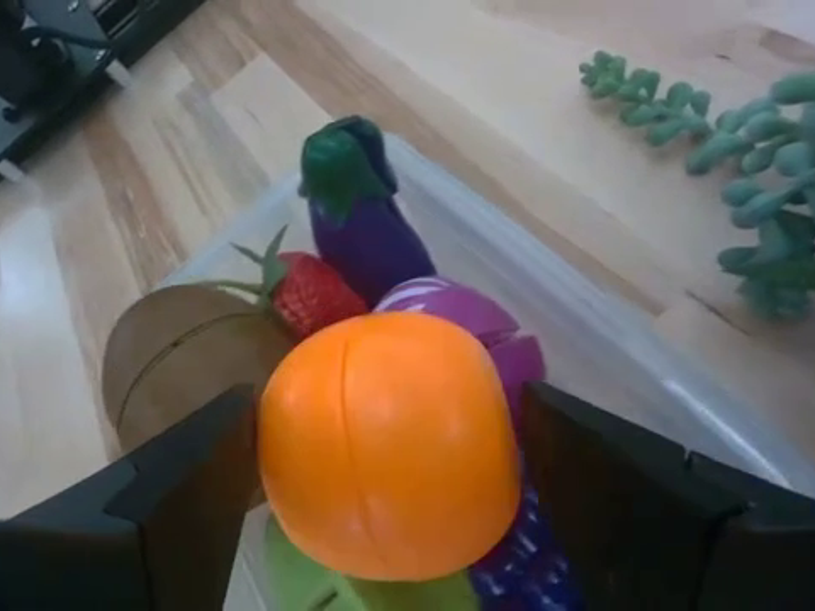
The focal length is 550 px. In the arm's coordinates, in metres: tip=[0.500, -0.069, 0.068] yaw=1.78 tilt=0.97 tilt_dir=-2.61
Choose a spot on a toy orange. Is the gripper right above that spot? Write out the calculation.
Toy orange: at (389, 460)
Going straight down, the gripper lands at: (390, 402)
Offset right in the picture ≈ 0.004 m
Offset up in the picture ≈ -0.015 m
Picture right, in the arm's axes = (cos(yaw), sin(yaw)) = (cos(1.78), sin(1.78)) = (-0.208, 0.978)
Picture up, in the arm's axes = (-sin(yaw), cos(yaw)) = (-0.978, -0.208)
Move = offset right × picture right + offset up × picture up = 0.004 × (-0.208, 0.978) + (-0.015) × (-0.978, -0.208) = (0.014, 0.007) m
Goal = tip + move = (0.500, -0.069) + (0.014, 0.007) = (0.514, -0.062) m
Distance to move = √(0.014² + 0.007²) = 0.016 m
Lined up (within 0.02 m)? 0.016 < 0.02, so yes
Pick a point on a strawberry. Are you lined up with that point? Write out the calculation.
Strawberry: at (303, 291)
Going straight down, the gripper lands at: (390, 402)
Offset right in the picture ≈ -0.030 m
Offset up in the picture ≈ 0.044 m
Picture right, in the arm's axes = (cos(yaw), sin(yaw)) = (cos(1.78), sin(1.78)) = (-0.208, 0.978)
Picture up, in the arm's axes = (-sin(yaw), cos(yaw)) = (-0.978, -0.208)
Move = offset right × picture right + offset up × picture up = -0.030 × (-0.208, 0.978) + 0.044 × (-0.978, -0.208) = (-0.037, -0.038) m
Goal = tip + move = (0.500, -0.069) + (-0.037, -0.038) = (0.463, -0.107) m
Distance to move = √((-0.037)² + (-0.038)²) = 0.053 m
Lined up (within 0.02 m)? 0.053 ≥ 0.02, so no
